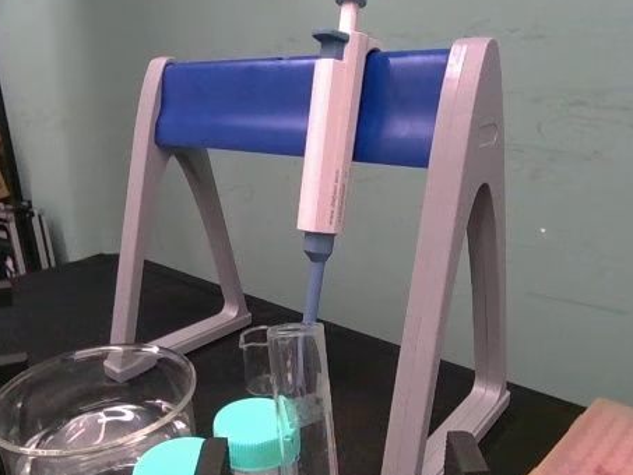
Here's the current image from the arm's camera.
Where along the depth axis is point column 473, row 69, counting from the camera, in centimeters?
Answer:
29.8 cm
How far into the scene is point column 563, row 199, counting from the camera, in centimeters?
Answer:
67.9 cm
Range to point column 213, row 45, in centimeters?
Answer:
101.9 cm
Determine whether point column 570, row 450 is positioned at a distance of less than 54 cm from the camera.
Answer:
Yes
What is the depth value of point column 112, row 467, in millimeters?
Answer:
222 mm
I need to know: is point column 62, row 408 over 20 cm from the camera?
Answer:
Yes
